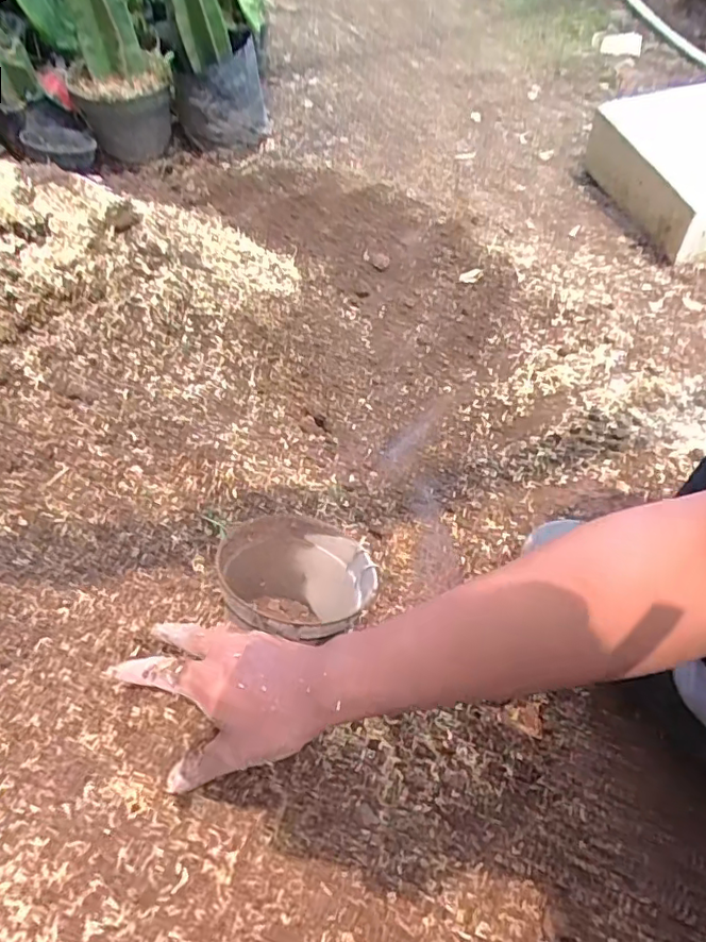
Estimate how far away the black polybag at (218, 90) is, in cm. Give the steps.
Endpoints: (248, 35), (247, 149)
Real span ≈ 21.6 cm
Span in pixels = √((248 - 247)² + (149 - 35)²) = 114 px
Focal length ≈ 600 px
Distance from the camera = focal length · real span / span in pixels = 600 · 21.6 / 114 = 113.7 cm
